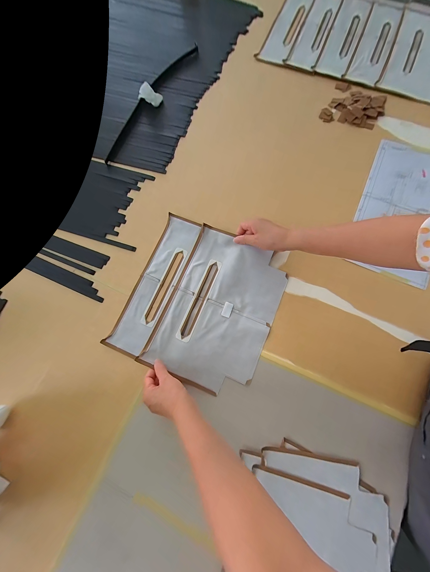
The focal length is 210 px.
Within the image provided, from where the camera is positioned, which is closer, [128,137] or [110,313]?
[110,313]

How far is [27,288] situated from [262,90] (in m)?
0.893

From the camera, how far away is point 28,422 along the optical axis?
1.471 ft

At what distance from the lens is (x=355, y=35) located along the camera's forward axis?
593mm

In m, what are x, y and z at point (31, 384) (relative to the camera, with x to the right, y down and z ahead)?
(-0.408, 0.219, 0.470)

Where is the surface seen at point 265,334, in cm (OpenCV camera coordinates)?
(11.2, 10.7, 46.6)

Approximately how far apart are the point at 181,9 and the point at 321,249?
2.930ft

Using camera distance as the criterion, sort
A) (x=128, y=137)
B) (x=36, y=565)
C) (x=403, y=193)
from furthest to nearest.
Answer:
(x=128, y=137) > (x=403, y=193) > (x=36, y=565)

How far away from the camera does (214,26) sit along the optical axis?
0.645m

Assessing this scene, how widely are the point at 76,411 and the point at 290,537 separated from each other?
449mm

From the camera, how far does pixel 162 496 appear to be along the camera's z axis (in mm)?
397

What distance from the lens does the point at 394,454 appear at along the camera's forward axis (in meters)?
0.401

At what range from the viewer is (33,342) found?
0.489 meters

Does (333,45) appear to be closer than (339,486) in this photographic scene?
No

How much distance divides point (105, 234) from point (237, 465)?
532 millimetres

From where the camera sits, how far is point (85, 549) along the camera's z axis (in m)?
0.407

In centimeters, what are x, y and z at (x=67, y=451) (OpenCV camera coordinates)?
(-30.7, 34.5, 43.8)

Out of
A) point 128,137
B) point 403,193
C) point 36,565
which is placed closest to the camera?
point 36,565

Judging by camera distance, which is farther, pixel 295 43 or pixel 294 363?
pixel 295 43

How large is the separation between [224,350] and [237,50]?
86.1 cm

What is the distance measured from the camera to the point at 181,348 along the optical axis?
45.9cm

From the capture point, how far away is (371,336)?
45.4cm

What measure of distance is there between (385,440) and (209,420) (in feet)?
1.129
